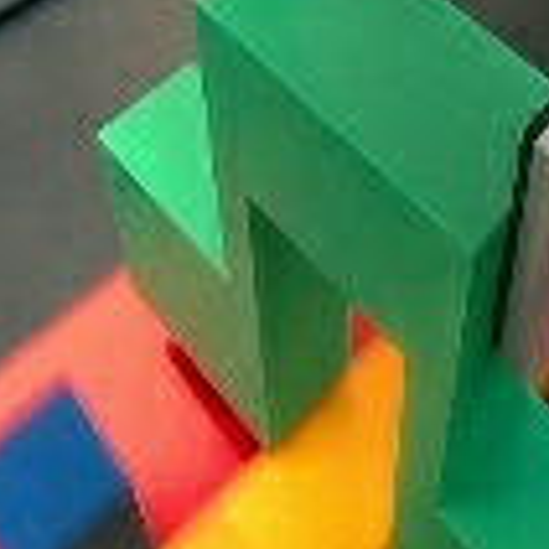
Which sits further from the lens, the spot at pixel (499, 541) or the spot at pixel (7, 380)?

spot at pixel (7, 380)

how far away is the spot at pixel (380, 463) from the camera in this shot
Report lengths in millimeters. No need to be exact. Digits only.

205

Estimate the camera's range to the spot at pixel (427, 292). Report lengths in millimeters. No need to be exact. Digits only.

128

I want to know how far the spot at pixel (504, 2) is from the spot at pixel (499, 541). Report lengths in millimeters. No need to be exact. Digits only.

261

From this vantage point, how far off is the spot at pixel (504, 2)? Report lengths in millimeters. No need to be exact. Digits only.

369

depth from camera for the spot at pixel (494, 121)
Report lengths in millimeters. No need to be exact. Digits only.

127

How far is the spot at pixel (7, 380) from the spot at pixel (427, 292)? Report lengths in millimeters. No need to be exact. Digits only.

182

